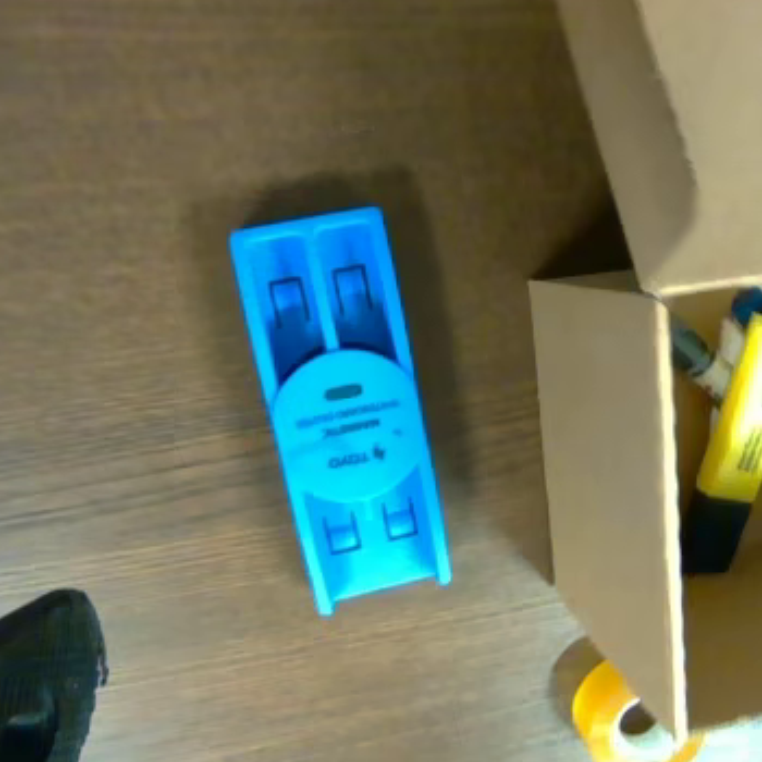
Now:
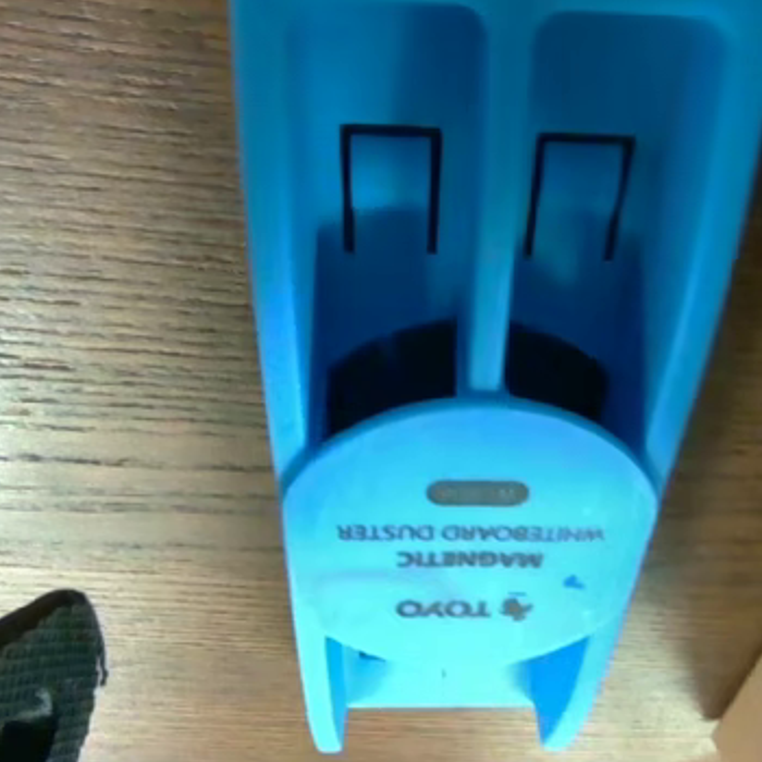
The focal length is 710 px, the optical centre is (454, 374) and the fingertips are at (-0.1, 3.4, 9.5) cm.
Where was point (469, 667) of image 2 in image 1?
[370, 495]
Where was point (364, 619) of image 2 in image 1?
[317, 472]
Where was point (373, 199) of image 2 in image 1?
[283, 305]
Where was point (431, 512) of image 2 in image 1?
[329, 405]
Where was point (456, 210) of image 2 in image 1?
[311, 301]
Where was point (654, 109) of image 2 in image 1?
[365, 254]
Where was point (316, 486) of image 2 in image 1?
[283, 403]
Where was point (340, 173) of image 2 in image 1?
[270, 298]
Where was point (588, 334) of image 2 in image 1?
[371, 337]
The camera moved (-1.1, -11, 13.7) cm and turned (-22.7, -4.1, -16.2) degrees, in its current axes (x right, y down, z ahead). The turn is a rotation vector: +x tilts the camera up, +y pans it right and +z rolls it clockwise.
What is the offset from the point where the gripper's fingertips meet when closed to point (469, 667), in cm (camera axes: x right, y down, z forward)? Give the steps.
In image 1: (370, 495)
Lens distortion: small
With the camera's turn undone = (370, 495) rotated by (22.7, 4.1, 16.2) degrees = (430, 192)
Disparity in y = 192 − 667 = -475 px
Pixels from centre = 192 − 374 = -182 px
Depth = (focal length × move down − pixels from centre × move ahead) / disparity = (710 × (-11) − (-182) × 13.7) / (-475) = (-7810 − (-2493.4)) / (-475) = -5316.6 / (-475) = 11.2 cm
Right of the camera = (x − centre x) × depth / focal length = (469 − 454) × 11.2 / 710 = 0.2 cm
Down from the camera = (y − centre y) × depth / focal length = (667 − 374) × 11.2 / 710 = 4.6 cm
From the fingertips = (right, down, depth) − fingertips = (0.2, 4.6, 11.2) − (-0.1, 3.4, 9.5) = (0.3, 1.2, 1.7) cm
Between the fingers? no
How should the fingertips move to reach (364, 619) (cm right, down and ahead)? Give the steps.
In image 1: (317, 472)
Lens distortion: small
With the camera's turn undone = (317, 472) rotated by (22.7, 4.1, 16.2) degrees = (384, 153)
Disparity in y = 153 − 619 = -466 px
Pixels from centre = 153 − 374 = -221 px
Depth = (focal length × move down − pixels from centre × move ahead) / disparity = (710 × (-11) − (-221) × 13.7) / (-466) = (-7810 − (-3027.7)) / (-466) = -4782.3 / (-466) = 10.3 cm
Right of the camera = (x − centre x) × depth / focal length = (364 − 454) × 10.3 / 710 = -1.3 cm
Down from the camera = (y − centre y) × depth / focal length = (619 − 374) × 10.3 / 710 = 3.6 cm
From the fingertips = (right, down, depth) − fingertips = (-1.3, 3.6, 10.3) − (-0.1, 3.4, 9.5) = (-1.2, 0.2, 0.8) cm
Between the fingers? maybe
